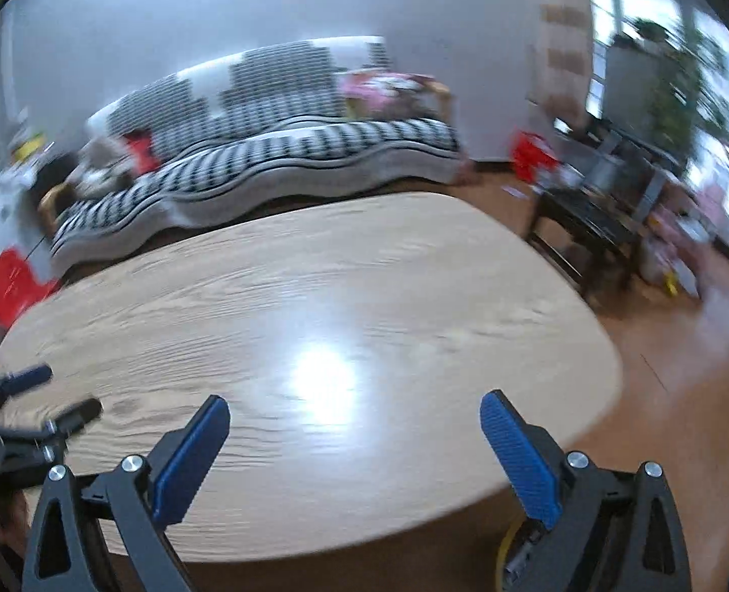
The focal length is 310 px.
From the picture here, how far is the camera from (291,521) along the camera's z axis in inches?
6.95

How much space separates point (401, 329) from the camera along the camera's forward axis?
1.043ft

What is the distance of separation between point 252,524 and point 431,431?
160 millimetres

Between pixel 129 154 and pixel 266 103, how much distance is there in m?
0.655

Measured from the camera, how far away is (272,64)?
3.627 ft

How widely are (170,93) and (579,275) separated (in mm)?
1915

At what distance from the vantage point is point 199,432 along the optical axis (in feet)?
0.269

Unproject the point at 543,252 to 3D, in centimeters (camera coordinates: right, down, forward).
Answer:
(76.4, -19.1, 115.9)

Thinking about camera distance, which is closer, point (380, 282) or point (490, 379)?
point (490, 379)

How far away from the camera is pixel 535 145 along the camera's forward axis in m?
1.705

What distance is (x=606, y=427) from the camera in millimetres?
580

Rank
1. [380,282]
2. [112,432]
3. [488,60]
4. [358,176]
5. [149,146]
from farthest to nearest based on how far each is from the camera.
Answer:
1. [488,60]
2. [149,146]
3. [358,176]
4. [380,282]
5. [112,432]

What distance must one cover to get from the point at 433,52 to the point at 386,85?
0.740 metres

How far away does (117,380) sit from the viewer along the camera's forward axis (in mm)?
277

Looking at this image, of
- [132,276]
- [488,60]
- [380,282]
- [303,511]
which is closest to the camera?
[303,511]

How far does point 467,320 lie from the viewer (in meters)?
0.320

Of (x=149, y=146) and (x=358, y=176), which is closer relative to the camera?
(x=358, y=176)

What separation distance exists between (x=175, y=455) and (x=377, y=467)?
0.177 metres

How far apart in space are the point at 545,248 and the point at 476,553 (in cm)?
112.2

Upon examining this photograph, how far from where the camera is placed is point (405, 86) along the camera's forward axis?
99.5 cm

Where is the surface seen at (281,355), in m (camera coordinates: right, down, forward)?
(-0.084, 0.060, 0.301)

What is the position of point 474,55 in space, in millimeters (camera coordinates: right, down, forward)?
(683, -1489, 1394)

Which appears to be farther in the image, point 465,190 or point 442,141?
point 465,190
